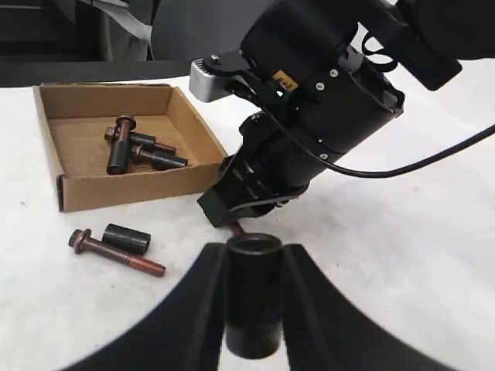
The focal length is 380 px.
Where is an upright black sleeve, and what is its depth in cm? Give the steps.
Position in the image: (251, 308)
Endpoints: (227, 295), (280, 296)
Apparent size = sqrt((280 - 227)**2 + (296 - 295)**2) = 53 px
Real size ~ 1.5 cm
Depth = focal length * real size / apparent size = 380 * 1.5 / 53 = 10.8 cm
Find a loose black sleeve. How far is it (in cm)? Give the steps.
Position in the image: (126, 236)
Endpoints: (103, 233), (148, 246)
Apparent size = sqrt((148 - 103)**2 + (246 - 233)**2) = 47 px
Real size ~ 3.6 cm
Depth = focal length * real size / apparent size = 380 * 3.6 / 47 = 29.1 cm
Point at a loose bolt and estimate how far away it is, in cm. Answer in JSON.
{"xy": [116, 253], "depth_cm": 29.2}
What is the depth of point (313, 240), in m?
0.37
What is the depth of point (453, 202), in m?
0.49
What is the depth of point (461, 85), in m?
0.72
